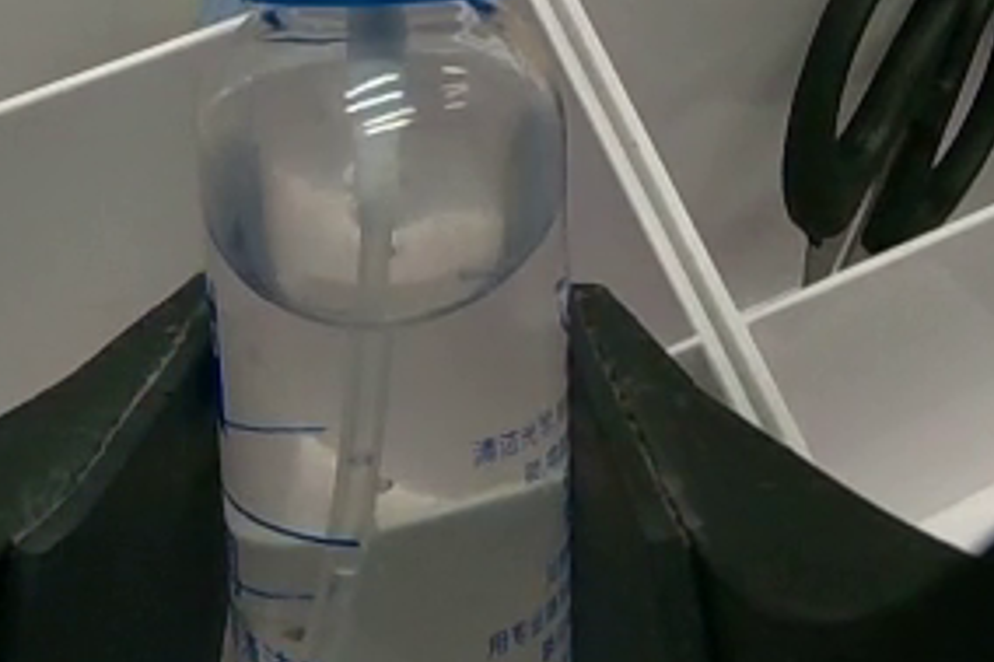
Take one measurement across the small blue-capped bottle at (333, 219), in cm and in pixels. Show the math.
Actual size ≈ 3.0 cm
Edges: (206, 223), (560, 214)
Size in the image = √((560 - 206)² + (223 - 214)²) = 354 px
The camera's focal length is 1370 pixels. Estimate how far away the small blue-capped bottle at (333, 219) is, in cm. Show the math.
Distance from the camera = focal length · actual size / size in the image = 1370 · 3.0 / 354 = 11.6 cm
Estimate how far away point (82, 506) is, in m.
0.09
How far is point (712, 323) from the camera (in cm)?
15.3
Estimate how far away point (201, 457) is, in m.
0.12
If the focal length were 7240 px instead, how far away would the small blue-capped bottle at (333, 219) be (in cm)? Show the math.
Distance from the camera = focal length · actual size / size in the image = 7240 · 3.0 / 354 = 61.4 cm
